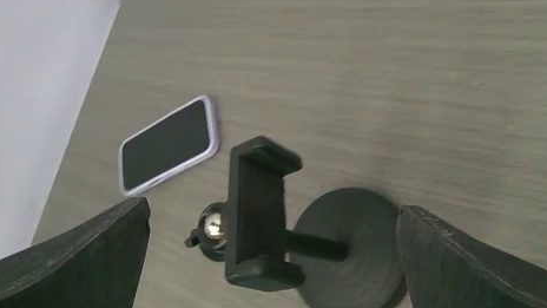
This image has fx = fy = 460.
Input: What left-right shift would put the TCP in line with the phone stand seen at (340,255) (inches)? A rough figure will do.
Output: right 2
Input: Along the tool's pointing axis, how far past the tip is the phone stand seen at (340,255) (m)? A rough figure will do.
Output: 0.10
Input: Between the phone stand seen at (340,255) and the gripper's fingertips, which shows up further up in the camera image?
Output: the gripper's fingertips
